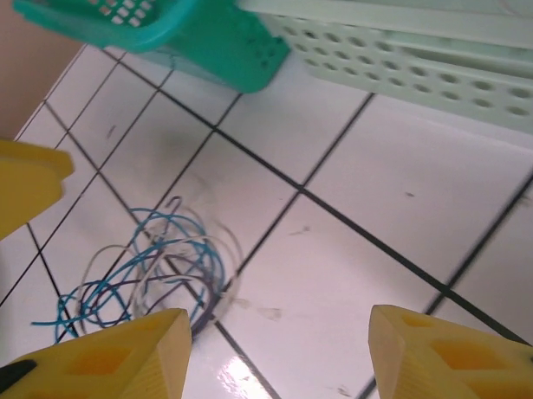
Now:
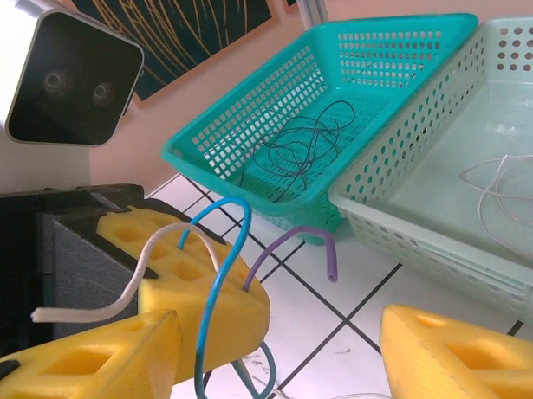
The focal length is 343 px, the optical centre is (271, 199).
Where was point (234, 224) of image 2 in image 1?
[154, 92]
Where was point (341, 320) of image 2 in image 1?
[294, 190]
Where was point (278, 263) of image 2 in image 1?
[211, 129]
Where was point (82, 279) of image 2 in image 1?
out of view
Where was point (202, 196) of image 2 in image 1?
[114, 65]
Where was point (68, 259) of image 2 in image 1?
out of view
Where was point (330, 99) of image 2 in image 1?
out of view
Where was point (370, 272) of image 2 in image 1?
[330, 114]
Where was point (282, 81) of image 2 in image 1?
out of view
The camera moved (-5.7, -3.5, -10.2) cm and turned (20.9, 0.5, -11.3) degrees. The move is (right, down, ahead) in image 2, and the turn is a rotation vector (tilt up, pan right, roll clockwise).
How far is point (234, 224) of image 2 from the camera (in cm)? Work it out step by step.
Match in image 1: (154, 92)
Lens distortion: small
Corrected for the turn = (154, 92) rotated by (-20.9, -0.5, 11.3) degrees = (167, 200)
Disparity in x = 167 - 234 = -67 px
Pixels from centre = 167 - 271 = -104 px
Depth = (focal length * move right - pixels from centre * move ahead) / disparity = (343 * (-5.7) - (-104) * (-10.2)) / (-67) = (-1955.1 - 1060.8) / (-67) = -3015.9 / (-67) = 45.0 cm
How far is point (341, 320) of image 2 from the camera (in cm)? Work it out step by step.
Match in image 1: (294, 190)
Lens distortion: small
Corrected for the turn = (294, 190) rotated by (-20.9, -0.5, 11.3) degrees = (281, 324)
Disparity in x = 281 - 341 = -60 px
Pixels from centre = 281 - 271 = 10 px
Depth = (focal length * move right - pixels from centre * move ahead) / disparity = (343 * (-5.7) - 10 * (-10.2)) / (-60) = (-1955.1 - (-102)) / (-60) = -1853.1 / (-60) = 30.9 cm
